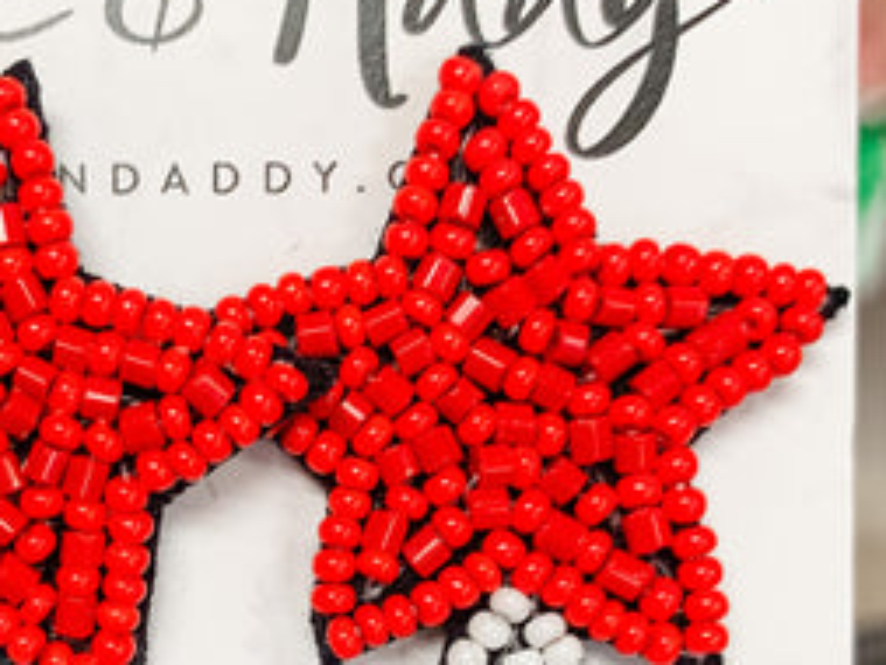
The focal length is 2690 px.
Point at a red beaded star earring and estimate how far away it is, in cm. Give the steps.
Pixel: (530, 400)
Edges: (509, 78), (544, 603)
Span in the image = √((544 − 509)² + (603 − 78)²) = 526 px
Physical span ≈ 2.9 cm
Depth = focal length × physical span / span in the image = 2690 × 2.9 / 526 = 14.8 cm
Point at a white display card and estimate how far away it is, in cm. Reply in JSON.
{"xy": [194, 176], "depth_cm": 15.0}
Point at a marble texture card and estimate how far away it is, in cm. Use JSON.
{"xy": [236, 512], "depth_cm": 15.2}
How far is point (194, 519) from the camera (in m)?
0.15
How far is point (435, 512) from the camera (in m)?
0.15
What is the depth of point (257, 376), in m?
0.15
